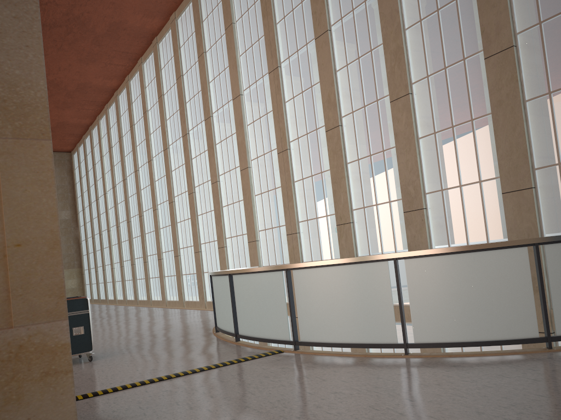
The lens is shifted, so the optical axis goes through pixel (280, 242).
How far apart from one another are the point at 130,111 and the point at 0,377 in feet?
115

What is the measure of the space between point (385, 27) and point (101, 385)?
1307 centimetres

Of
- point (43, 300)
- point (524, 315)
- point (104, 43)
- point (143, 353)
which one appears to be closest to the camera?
point (43, 300)

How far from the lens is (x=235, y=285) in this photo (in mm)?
11653

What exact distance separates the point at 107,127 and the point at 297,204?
2919 cm

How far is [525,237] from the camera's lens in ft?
39.0

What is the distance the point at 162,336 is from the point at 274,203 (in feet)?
29.2

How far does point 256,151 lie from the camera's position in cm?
2244

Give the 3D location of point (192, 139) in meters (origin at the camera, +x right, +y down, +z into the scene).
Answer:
(-5.17, -6.00, 28.33)

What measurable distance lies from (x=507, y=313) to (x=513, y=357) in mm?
708

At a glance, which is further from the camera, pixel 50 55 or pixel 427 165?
pixel 50 55

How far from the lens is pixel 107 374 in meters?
9.60

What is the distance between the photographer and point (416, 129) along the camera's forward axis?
1456 centimetres

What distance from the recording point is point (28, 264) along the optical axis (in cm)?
533

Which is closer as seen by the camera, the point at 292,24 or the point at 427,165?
the point at 427,165

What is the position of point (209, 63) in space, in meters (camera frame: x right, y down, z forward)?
(-3.81, -9.50, 25.83)

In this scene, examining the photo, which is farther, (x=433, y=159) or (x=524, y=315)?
(x=433, y=159)

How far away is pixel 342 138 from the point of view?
17.3m

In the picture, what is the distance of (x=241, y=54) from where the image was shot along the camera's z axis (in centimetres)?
2294

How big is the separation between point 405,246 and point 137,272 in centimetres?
2831

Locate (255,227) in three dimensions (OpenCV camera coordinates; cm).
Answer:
(-117, -66, 2276)

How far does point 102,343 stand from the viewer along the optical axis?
14.4 meters

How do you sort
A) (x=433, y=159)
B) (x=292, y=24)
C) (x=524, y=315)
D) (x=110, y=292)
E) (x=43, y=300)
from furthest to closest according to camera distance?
(x=110, y=292), (x=292, y=24), (x=433, y=159), (x=524, y=315), (x=43, y=300)
